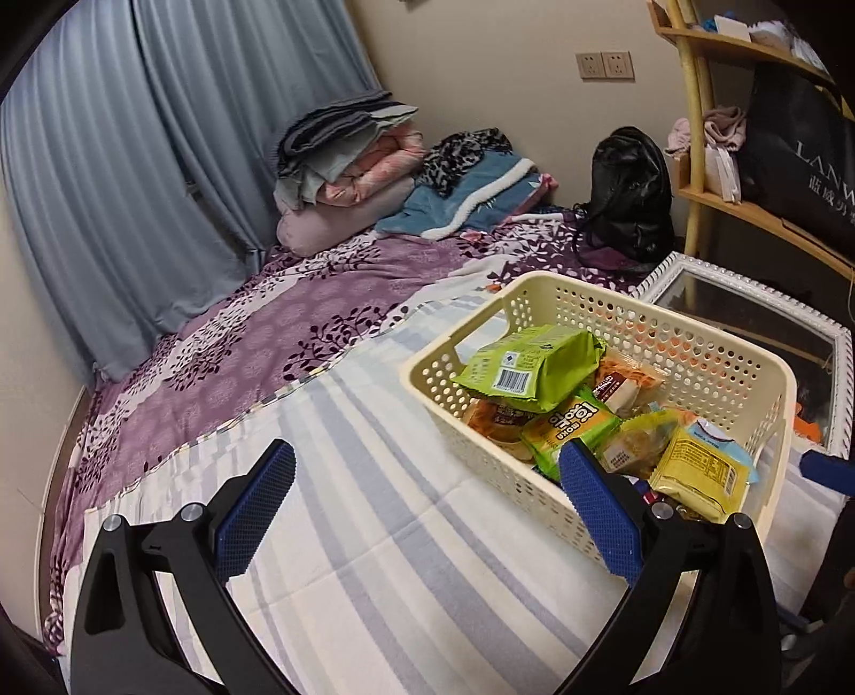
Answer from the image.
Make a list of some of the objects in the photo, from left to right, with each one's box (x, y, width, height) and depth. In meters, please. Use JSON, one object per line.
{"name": "folded blue blanket", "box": [274, 89, 125, 89], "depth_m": 0.880}
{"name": "pink pillow", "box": [277, 177, 137, 81], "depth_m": 1.108}
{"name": "folded pink quilt", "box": [316, 122, 111, 85], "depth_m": 1.068}
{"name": "folded blue blanket", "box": [375, 151, 165, 87], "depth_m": 1.104}
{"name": "green snack bag", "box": [452, 325, 153, 88], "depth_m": 0.218}
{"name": "green snack bag", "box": [521, 385, 100, 98], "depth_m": 0.223}
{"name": "black backpack", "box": [572, 126, 102, 147], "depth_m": 0.572}
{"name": "yellow snack package", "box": [597, 409, 83, 70], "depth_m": 0.167}

